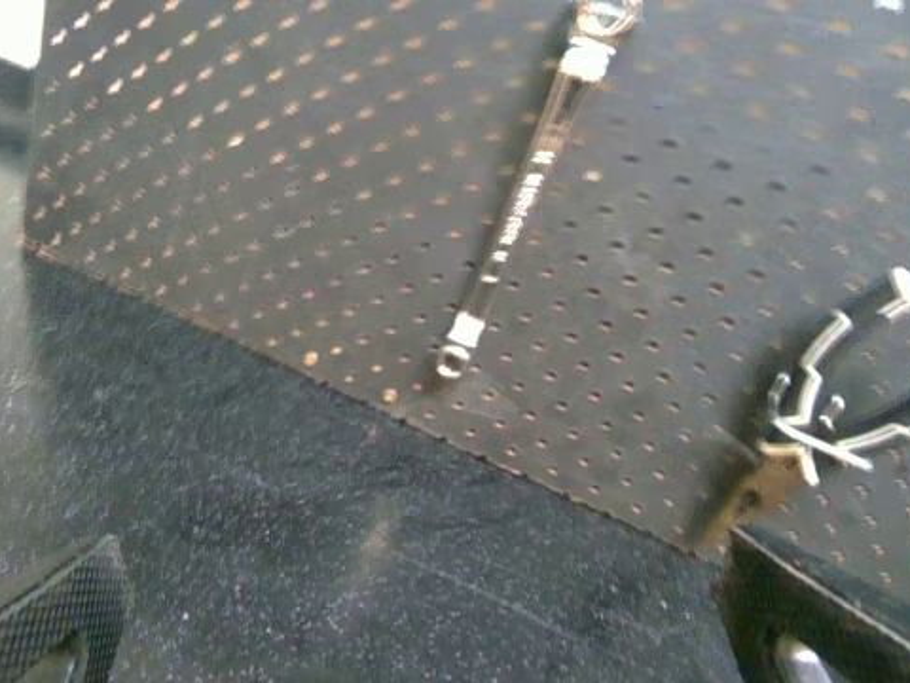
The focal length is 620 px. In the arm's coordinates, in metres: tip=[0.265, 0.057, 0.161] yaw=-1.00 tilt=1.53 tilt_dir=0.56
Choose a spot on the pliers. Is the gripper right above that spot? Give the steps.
Pliers: pixel (905, 422)
Spot straight below the gripper: below the image
Offset right in the image ≈ 0.217 m
Offset up in the image ≈ 0.158 m
Image right, in the arm's axes = (cos(yaw), sin(yaw)) = (cos(-1.00), sin(-1.00)) = (0.540, -0.841)
Image up, in the arm's axes = (-sin(yaw), cos(yaw)) = (0.841, 0.540)
Move = offset right · image right + offset up · image up = 0.217 · (0.540, -0.841) + 0.158 · (0.841, 0.540) = (0.250, -0.097) m
New position = tip + move = (0.265, 0.057) + (0.250, -0.097) = (0.515, -0.040) m
Distance to move = √(0.250² + (-0.097)²) = 0.268 m
Lined up (within 0.02 m)? 0.268 ≥ 0.02, so no
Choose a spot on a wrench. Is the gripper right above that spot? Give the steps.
Wrench: pixel (520, 200)
Spot straight below the gripper: below the image
Offset right in the image ≈ 0.041 m
Offset up in the image ≈ 0.240 m
Image right, in the arm's axes = (cos(yaw), sin(yaw)) = (cos(-1.00), sin(-1.00)) = (0.540, -0.841)
Image up, in the arm's axes = (-sin(yaw), cos(yaw)) = (0.841, 0.540)
Move = offset right · image right + offset up · image up = 0.041 · (0.540, -0.841) + 0.240 · (0.841, 0.540) = (0.224, 0.095) m
New position = tip + move = (0.265, 0.057) + (0.224, 0.095) = (0.489, 0.152) m
Distance to move = √(0.224² + 0.095²) = 0.243 m
Lined up (within 0.02 m)? 0.243 ≥ 0.02, so no
